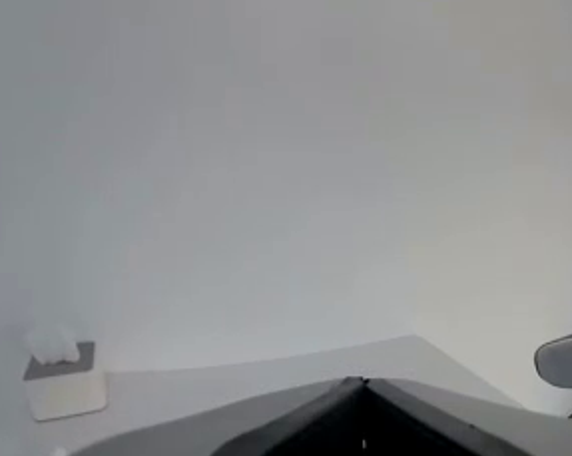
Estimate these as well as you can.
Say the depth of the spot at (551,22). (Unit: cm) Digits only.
64.0
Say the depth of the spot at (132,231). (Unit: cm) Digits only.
51.6
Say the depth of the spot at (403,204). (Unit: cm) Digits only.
59.4
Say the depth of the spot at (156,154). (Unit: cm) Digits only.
51.1
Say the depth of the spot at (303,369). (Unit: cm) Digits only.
53.3
